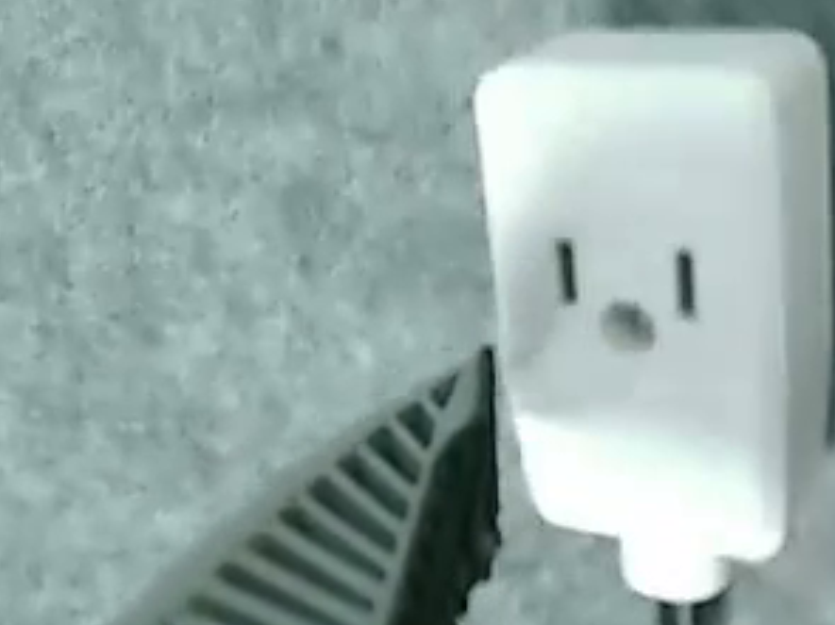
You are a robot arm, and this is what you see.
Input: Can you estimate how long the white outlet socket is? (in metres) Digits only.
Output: 0.067
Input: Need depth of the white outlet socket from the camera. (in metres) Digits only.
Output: 0.133
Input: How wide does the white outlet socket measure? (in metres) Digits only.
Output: 0.039
